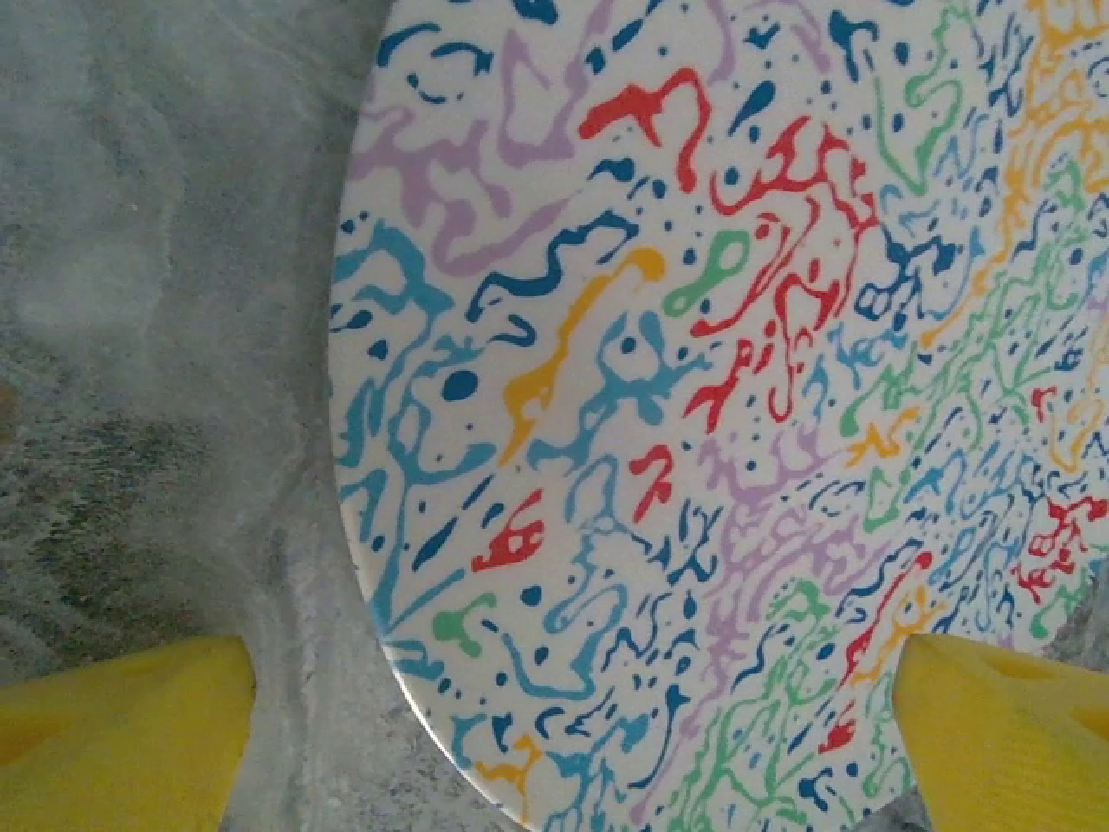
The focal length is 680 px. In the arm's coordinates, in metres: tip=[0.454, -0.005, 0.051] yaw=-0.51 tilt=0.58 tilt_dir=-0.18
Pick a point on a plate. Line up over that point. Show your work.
Plate: at (721, 337)
Where the gripper would land: (495, 595)
Gap right in the image ≈ 0.047 m
Gap up in the image ≈ 0.039 m
Image right, in the arm's axes = (cos(yaw), sin(yaw)) = (cos(-0.51), sin(-0.51)) = (0.873, -0.488)
Image up, in the arm's axes = (-sin(yaw), cos(yaw)) = (0.488, 0.873)
Move = gap right × image right + gap up × image up = 0.047 × (0.873, -0.488) + 0.039 × (0.488, 0.873) = (0.060, 0.011) m
Goal = tip + move = (0.454, -0.005) + (0.060, 0.011) = (0.514, 0.006) m
Distance to move = √(0.060² + 0.011²) = 0.061 m
Lined up before moving (within 0.02 m)? 0.061 ≥ 0.02, so no
